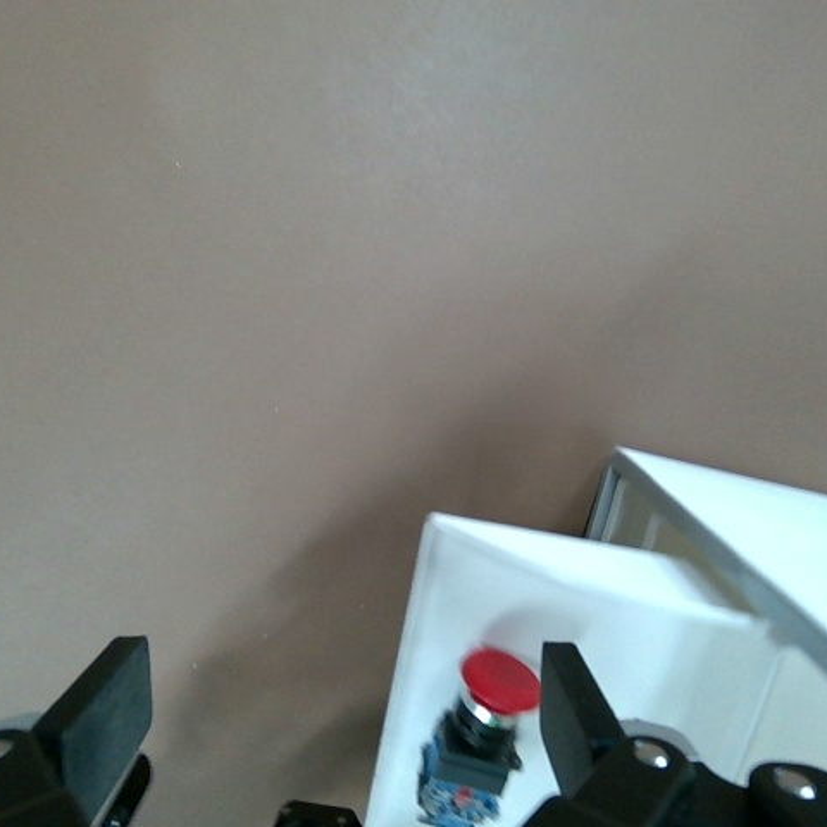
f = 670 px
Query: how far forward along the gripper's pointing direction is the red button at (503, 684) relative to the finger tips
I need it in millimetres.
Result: 107 mm
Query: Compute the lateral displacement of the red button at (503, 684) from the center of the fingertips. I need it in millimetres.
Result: 57 mm to the right
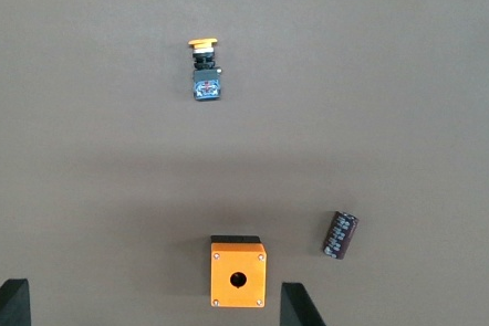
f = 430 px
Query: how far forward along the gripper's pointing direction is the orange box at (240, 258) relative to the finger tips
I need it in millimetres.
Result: 384 mm
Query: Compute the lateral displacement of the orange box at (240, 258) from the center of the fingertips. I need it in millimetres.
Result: 84 mm to the right
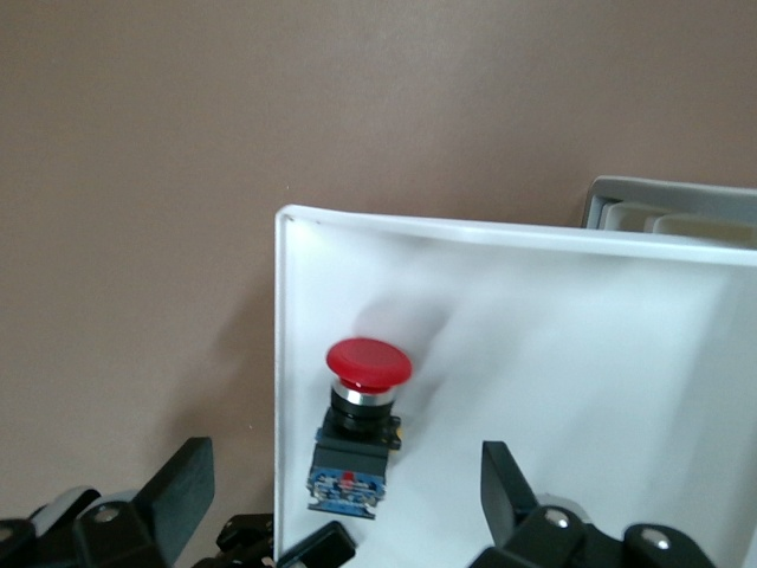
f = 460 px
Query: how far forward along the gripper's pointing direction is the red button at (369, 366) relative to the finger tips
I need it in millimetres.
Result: 48 mm
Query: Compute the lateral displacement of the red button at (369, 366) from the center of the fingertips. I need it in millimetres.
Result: 6 mm to the right
